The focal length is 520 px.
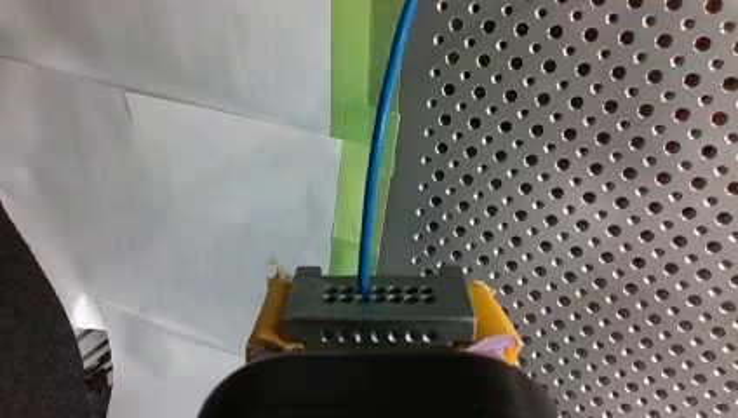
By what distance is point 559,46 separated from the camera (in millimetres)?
320

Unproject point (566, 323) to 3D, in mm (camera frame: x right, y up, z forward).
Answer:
(144, -73, 388)

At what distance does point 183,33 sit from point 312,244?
0.623ft

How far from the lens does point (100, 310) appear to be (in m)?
0.586

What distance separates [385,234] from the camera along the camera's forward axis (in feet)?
1.334

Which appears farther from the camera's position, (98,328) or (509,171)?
(98,328)

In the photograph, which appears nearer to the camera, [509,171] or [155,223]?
[509,171]

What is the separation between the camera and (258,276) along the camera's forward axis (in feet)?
1.544

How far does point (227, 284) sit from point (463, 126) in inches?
10.60

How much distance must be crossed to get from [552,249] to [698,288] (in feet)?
0.313

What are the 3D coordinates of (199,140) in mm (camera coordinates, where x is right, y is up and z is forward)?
(-141, 69, 431)

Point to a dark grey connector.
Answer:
(380, 302)

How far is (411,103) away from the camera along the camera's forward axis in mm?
361

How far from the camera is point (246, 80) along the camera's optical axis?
396 millimetres

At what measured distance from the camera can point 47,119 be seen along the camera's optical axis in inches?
18.93

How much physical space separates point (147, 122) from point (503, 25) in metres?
0.297

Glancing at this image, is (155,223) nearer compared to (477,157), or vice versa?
(477,157)

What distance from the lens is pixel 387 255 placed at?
0.413 m

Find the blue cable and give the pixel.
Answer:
[373, 175]
